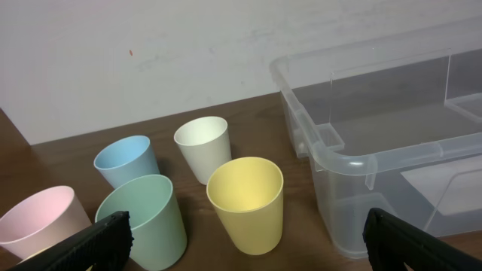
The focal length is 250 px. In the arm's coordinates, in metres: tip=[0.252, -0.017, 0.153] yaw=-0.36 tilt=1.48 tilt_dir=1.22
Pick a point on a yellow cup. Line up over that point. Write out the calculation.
Yellow cup: at (245, 184)
Going straight down, the gripper lands: below the image
Gap right in the image ~ -0.016 m
Gap up in the image ~ 0.148 m
Image right, in the arm's axes = (cos(yaw), sin(yaw)) = (cos(-0.36), sin(-0.36)) = (0.936, -0.352)
Image up, in the arm's axes = (-sin(yaw), cos(yaw)) = (0.352, 0.936)
Move = gap right * image right + gap up * image up = -0.016 * (0.936, -0.352) + 0.148 * (0.352, 0.936) = (0.037, 0.144) m
New position = tip + move = (0.252, -0.017) + (0.037, 0.144) = (0.289, 0.127) m
Length of the move = sqrt(0.037**2 + 0.144**2) = 0.149 m
Lined up to begin with (within 0.02 m)? 0.149 >= 0.02, so no
